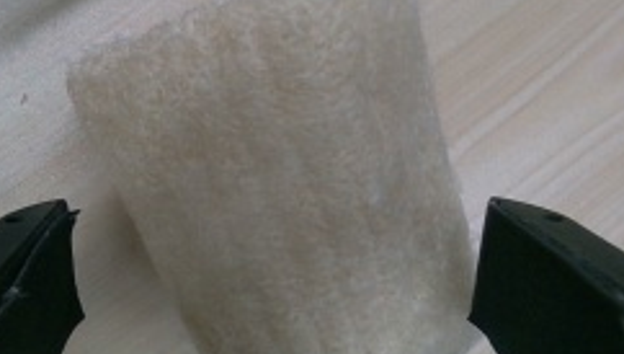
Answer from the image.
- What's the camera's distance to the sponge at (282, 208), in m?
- 0.089 meters.
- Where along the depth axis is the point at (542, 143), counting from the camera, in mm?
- 182 millimeters.
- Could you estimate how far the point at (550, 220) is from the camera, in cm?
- 9.3 centimeters.
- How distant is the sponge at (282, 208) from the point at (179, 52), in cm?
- 2.8 centimeters.
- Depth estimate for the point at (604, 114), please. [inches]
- 7.5 inches.
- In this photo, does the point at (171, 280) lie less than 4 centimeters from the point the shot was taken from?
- No.
